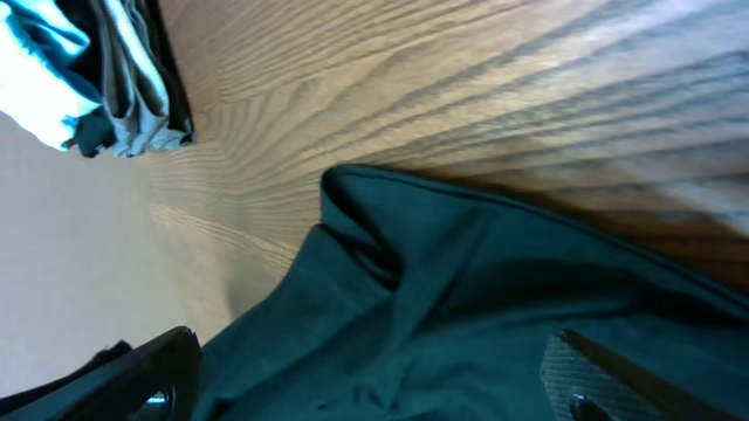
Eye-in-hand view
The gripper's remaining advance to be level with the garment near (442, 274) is 9 centimetres.
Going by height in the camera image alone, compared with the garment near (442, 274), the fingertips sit lower.
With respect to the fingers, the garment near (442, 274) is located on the right.
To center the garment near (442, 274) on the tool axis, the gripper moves 4 centimetres to the right and 4 centimetres down.
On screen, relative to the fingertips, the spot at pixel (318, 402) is lower.
